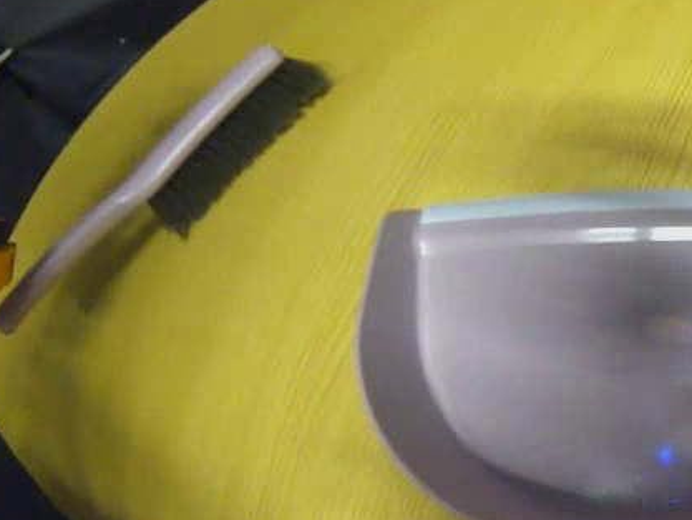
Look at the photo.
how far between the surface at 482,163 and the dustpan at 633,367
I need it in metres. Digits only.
0.131
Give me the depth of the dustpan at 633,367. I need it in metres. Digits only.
0.152
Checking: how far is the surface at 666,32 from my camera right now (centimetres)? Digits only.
23.5
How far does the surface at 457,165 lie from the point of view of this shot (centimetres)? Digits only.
24.7
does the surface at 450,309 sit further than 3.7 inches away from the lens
Yes.
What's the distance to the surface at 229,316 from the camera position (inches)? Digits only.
10.9
